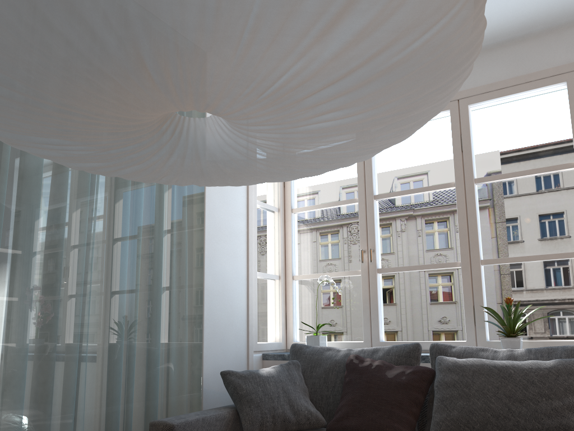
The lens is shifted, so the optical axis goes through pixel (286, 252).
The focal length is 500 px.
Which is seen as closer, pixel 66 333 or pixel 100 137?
pixel 100 137

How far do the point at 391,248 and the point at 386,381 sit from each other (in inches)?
2397

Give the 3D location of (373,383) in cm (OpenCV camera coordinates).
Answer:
(44, 67, 254)

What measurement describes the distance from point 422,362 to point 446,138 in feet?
90.0

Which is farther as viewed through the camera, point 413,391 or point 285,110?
point 413,391

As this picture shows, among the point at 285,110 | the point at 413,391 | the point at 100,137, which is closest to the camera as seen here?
the point at 285,110

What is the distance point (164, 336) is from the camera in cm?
272

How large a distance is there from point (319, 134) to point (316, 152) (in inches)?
5.1

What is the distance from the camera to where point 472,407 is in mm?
2227

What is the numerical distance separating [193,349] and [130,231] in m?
0.79

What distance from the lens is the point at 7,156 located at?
6.77ft

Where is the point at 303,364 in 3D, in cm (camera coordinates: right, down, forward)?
(10, 66, 294)

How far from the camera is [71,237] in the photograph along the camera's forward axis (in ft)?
7.49

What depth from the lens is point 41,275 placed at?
7.02 ft

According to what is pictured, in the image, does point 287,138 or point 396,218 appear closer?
point 287,138

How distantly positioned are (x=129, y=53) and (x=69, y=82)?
18 cm

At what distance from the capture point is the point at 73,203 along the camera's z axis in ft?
7.57

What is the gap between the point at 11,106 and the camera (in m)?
1.13

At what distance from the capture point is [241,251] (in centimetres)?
340

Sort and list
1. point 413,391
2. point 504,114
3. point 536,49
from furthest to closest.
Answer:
point 504,114, point 536,49, point 413,391

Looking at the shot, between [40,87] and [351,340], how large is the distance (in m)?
63.8

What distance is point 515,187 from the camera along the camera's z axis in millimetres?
55118

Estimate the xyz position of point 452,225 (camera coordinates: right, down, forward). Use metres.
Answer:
(19.38, -3.22, 58.18)
